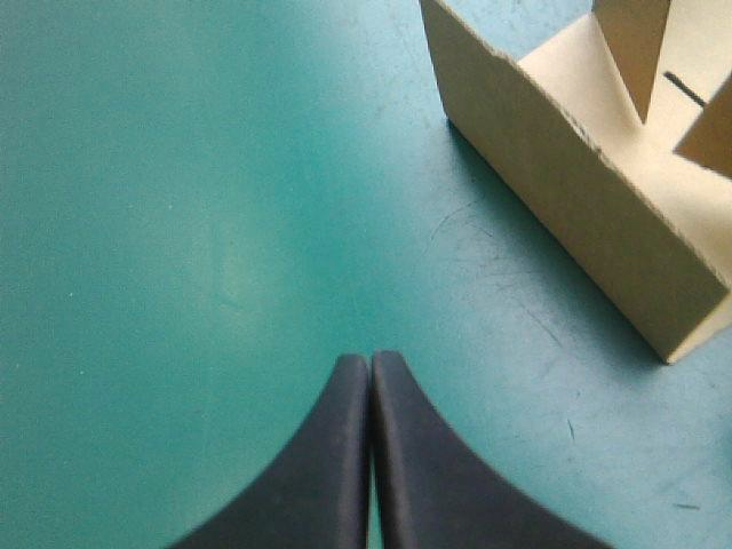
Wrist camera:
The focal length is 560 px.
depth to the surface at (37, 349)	0.359 metres
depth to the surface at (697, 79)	0.314 metres
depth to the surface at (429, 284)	0.308 metres
